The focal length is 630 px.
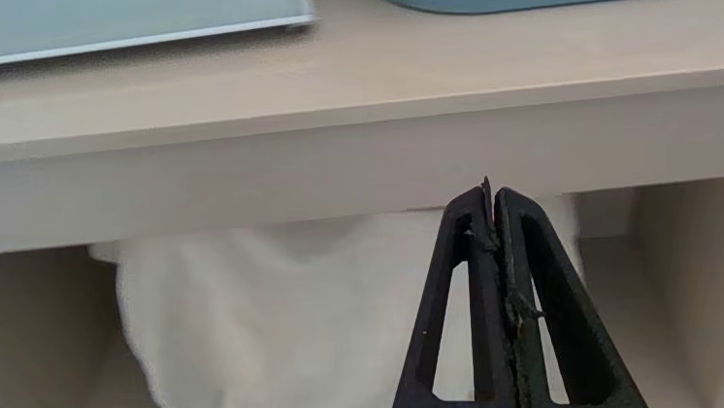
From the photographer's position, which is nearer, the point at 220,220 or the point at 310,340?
the point at 220,220

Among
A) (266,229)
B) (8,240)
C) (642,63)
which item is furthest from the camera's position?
(266,229)

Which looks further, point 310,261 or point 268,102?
point 310,261

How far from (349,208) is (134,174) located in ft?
0.51

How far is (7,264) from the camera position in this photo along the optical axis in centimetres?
76.7

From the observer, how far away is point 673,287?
2.579ft

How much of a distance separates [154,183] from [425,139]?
19.8 cm

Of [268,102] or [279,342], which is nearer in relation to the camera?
[268,102]

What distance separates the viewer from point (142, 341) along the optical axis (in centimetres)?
72.3

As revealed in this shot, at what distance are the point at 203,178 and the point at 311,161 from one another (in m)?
0.08

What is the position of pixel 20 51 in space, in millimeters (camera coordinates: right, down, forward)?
(-252, -113, 513)

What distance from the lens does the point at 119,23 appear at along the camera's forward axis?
50.3 cm

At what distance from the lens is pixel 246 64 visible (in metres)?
0.50

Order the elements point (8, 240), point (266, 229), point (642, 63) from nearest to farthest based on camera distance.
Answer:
point (642, 63), point (8, 240), point (266, 229)

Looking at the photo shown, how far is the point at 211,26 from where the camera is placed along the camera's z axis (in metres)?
0.51

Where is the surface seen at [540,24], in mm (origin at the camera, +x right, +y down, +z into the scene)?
(140, -140, 488)

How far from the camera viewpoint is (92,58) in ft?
1.75

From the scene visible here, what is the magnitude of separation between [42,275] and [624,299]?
77.3 centimetres

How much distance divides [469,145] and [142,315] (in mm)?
435

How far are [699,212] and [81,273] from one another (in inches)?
32.01

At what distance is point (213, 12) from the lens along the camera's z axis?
0.50 metres

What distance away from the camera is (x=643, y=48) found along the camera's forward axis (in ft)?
1.45

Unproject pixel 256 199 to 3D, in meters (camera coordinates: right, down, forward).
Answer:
(-0.078, -0.003, 0.492)
